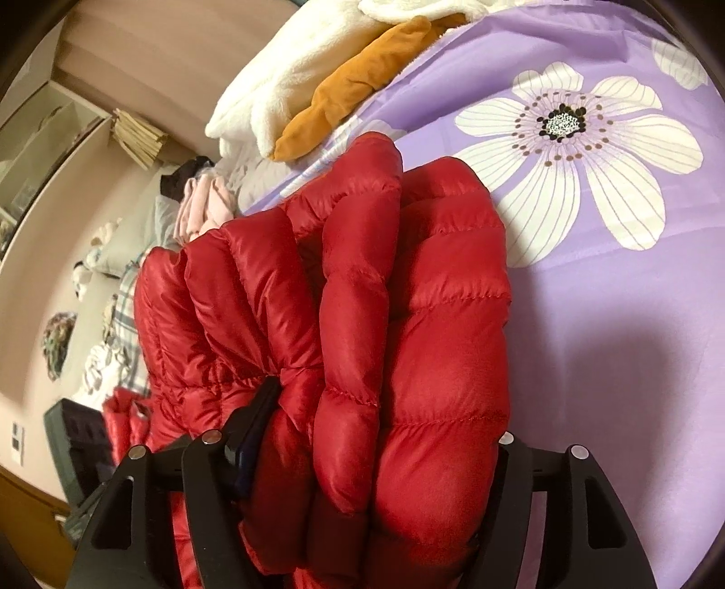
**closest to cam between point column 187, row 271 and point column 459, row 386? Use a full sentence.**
Point column 187, row 271 and point column 459, row 386 differ in depth, and the closer of them is point column 459, row 386.

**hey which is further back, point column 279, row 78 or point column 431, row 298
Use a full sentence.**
Ranking point column 279, row 78 and point column 431, row 298 by depth, the farther comes out as point column 279, row 78.

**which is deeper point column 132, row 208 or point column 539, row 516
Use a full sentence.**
From the camera's viewpoint, the farther of point column 132, row 208 and point column 539, row 516 is point column 132, row 208.

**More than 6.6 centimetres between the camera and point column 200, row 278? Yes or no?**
yes

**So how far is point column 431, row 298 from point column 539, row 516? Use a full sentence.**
Point column 539, row 516 lies at a distance from point column 431, row 298 of about 11.0 centimetres.

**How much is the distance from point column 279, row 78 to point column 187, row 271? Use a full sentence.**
A straight line from point column 279, row 78 to point column 187, row 271 would be 36.9 centimetres long.

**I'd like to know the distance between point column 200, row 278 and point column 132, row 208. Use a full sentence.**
The distance of point column 200, row 278 from point column 132, row 208 is about 155.2 centimetres.

